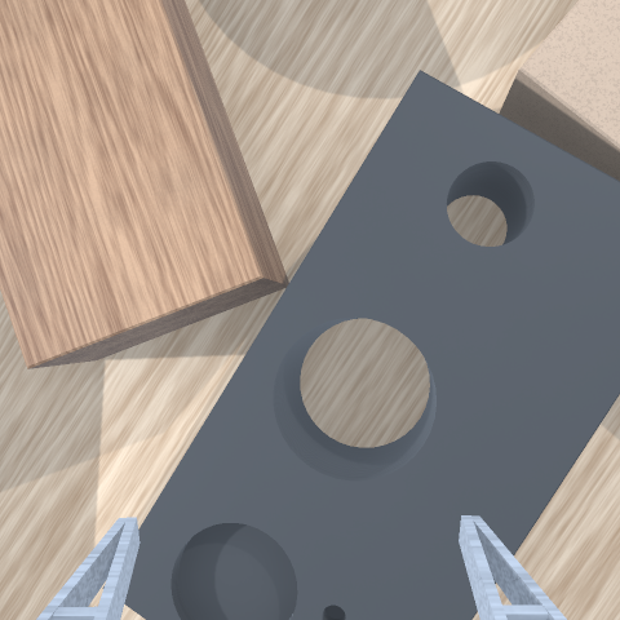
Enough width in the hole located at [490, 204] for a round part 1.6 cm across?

yes

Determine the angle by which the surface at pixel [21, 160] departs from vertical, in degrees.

approximately 90°

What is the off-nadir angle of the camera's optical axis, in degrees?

approximately 7°

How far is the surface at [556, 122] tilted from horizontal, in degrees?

approximately 90°

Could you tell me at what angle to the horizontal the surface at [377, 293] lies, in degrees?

approximately 0°

